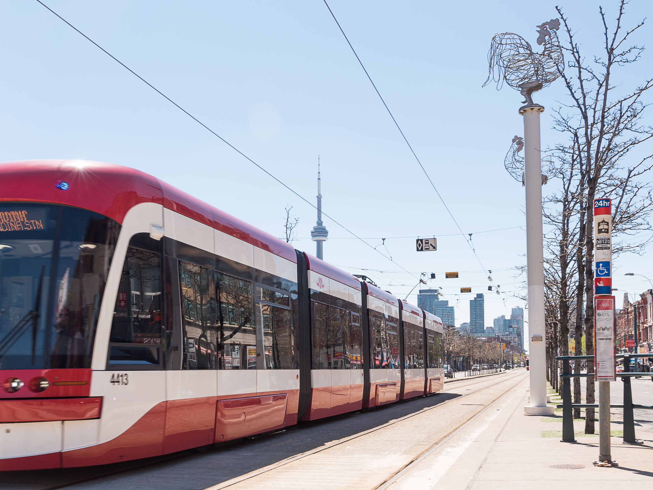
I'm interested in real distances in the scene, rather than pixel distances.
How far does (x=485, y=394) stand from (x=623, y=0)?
73.6 feet

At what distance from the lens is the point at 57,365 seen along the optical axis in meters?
8.28

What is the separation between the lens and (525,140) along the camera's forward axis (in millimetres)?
20059

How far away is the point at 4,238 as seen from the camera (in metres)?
8.58

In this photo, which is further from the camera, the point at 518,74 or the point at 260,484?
the point at 518,74

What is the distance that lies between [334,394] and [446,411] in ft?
19.2

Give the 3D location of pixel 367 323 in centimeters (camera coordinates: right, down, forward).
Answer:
(105, 203, 2173)

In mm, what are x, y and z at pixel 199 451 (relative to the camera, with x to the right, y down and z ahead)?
(-1928, 3137, 12588)

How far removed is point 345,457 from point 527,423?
6.32 metres

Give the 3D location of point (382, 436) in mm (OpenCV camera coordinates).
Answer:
(992, 3428, 15064)

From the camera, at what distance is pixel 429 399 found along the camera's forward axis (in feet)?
102

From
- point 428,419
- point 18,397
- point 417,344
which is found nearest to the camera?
point 18,397

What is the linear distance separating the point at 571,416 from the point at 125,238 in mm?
7170

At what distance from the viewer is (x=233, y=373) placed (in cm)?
1210

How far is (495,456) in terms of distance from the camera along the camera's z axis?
10855 millimetres

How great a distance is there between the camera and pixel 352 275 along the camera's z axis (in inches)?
846

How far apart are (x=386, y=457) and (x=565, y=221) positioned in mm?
12959

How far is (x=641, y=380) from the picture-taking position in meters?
53.3

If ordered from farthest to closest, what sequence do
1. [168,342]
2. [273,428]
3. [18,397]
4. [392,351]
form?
[392,351], [273,428], [168,342], [18,397]

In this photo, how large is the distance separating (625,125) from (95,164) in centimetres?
1155

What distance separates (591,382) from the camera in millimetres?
17079

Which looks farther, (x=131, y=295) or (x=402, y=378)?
(x=402, y=378)

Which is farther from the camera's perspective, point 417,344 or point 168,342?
point 417,344
